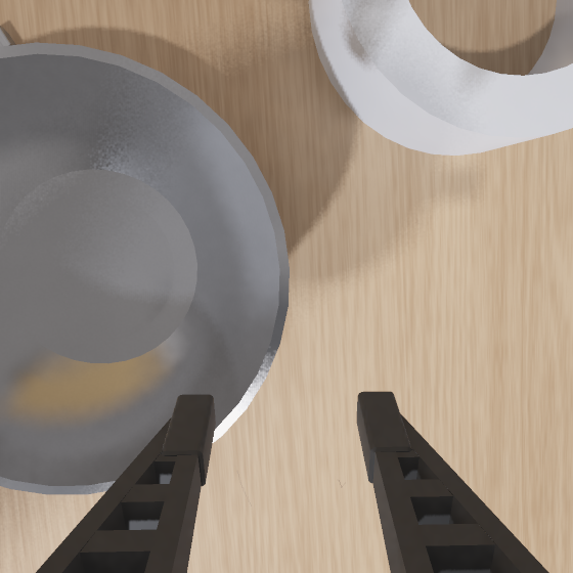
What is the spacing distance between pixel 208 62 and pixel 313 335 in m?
0.109

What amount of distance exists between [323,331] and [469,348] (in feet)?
0.197

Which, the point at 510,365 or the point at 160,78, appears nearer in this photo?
the point at 160,78

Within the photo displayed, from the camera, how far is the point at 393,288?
0.207 meters

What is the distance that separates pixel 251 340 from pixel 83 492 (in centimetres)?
7.0

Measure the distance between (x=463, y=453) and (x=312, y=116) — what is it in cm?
15.0

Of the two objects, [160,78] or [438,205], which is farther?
[438,205]

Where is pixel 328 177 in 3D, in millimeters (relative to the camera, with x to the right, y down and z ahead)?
(16, -41, 199)

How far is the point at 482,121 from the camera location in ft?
0.500

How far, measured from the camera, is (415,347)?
211 mm

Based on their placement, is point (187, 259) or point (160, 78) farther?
point (187, 259)

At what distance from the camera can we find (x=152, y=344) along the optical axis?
19.8 centimetres

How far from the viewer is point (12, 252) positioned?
0.189 metres

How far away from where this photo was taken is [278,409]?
0.688 feet

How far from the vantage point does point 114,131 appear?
0.576 feet

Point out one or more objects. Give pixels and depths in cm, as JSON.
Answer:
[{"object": "bowl", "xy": [123, 265], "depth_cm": 19.3}]

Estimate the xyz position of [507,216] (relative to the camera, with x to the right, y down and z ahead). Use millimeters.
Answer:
(87, -28, 206)

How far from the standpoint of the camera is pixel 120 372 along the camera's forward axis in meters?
0.195
